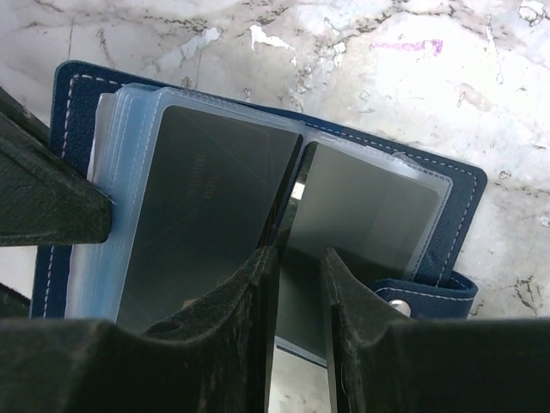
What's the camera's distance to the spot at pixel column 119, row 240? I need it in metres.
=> around 0.115 metres
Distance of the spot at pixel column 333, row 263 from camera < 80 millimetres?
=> nope
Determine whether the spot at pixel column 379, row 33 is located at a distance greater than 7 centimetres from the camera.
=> yep
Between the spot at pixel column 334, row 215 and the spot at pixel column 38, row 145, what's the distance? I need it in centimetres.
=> around 9.6 centimetres
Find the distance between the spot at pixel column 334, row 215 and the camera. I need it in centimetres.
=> around 14.4 centimetres
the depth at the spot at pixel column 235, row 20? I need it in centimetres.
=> around 15.6 centimetres
